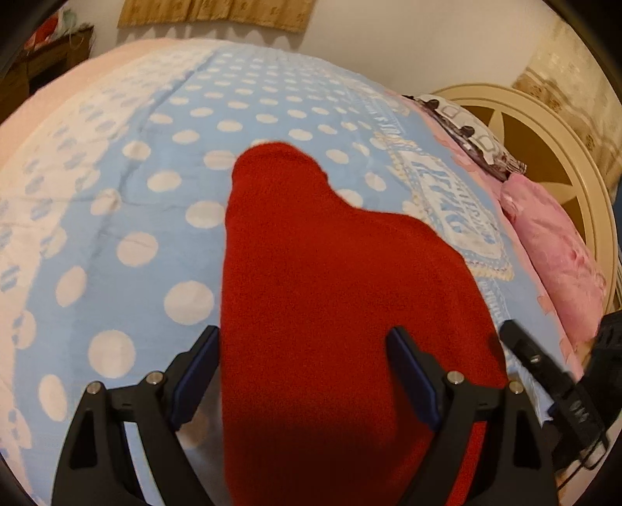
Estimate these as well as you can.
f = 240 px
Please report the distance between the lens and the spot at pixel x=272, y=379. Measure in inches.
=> 3.4in
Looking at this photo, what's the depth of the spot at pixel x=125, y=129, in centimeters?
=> 18.7cm
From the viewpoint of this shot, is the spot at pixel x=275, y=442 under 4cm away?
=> no
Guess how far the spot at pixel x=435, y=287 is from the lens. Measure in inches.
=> 5.5in
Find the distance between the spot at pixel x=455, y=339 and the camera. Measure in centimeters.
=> 12.2cm
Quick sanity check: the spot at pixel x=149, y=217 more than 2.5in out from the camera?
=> yes
